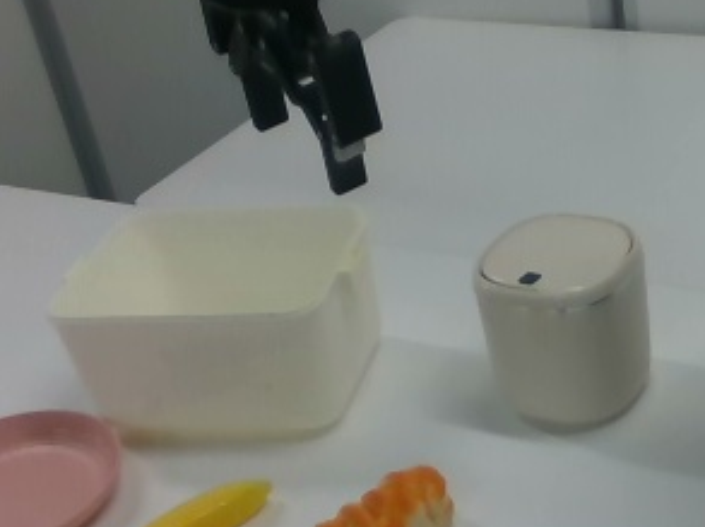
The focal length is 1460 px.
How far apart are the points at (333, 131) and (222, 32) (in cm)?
12.7
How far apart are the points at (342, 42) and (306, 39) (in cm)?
2.6
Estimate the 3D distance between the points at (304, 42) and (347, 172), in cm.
7.9
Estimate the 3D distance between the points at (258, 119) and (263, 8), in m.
0.132
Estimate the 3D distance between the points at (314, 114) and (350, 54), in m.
0.049
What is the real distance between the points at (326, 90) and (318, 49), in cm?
2.3
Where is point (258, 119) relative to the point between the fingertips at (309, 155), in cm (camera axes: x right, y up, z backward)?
-3.4, 2.4, -1.7
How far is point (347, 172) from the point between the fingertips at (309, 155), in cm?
5.9
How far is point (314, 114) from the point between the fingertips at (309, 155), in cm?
7.2
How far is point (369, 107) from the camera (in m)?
0.793
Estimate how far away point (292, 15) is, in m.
0.777
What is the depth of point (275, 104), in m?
0.895
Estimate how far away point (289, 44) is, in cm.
78.9
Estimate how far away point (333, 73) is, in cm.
77.2
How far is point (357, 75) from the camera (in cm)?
78.1
